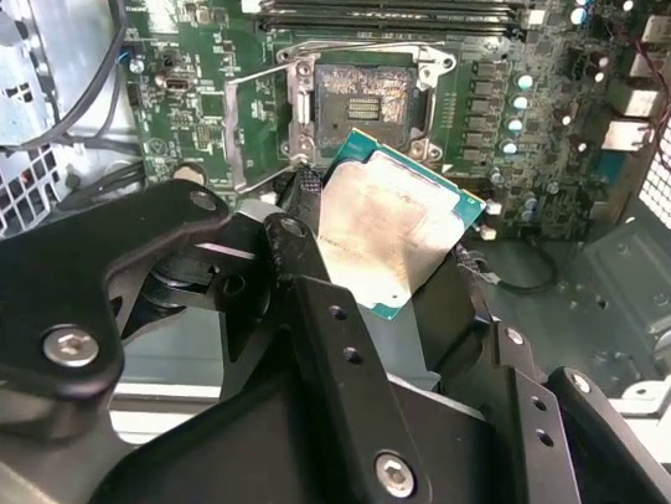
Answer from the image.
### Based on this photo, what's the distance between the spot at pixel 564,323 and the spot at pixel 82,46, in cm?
approximately 33.0 centimetres

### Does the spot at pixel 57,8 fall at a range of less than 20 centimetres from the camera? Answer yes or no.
no

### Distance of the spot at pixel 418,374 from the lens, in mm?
approximately 248 millimetres

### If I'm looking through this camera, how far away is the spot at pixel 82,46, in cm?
approximately 29.9 centimetres

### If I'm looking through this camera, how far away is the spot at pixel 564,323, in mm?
approximately 280 millimetres

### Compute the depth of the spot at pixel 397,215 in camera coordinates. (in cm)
approximately 13.9 centimetres

